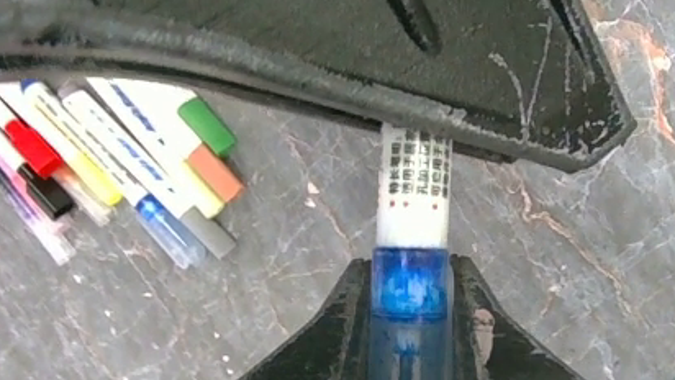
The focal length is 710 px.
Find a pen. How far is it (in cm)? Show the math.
Pixel: (408, 328)
Opposite edges: (371, 332), (448, 333)
Span in the image = √((448 - 371)² + (333 - 332)²) = 77 px
True span ≈ 1.2 cm
Distance from the camera = focal length × true span / span in the image = 710 × 1.2 / 77 = 11.1 cm
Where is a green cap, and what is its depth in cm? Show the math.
Pixel: (195, 115)
Opposite edges: (185, 101), (230, 150)
Span in the image = √((230 - 185)² + (150 - 101)²) = 67 px
True span ≈ 3.3 cm
Distance from the camera = focal length × true span / span in the image = 710 × 3.3 / 67 = 35.0 cm
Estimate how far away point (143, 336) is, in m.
0.390
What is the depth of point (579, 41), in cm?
10.6
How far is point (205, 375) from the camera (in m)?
0.382
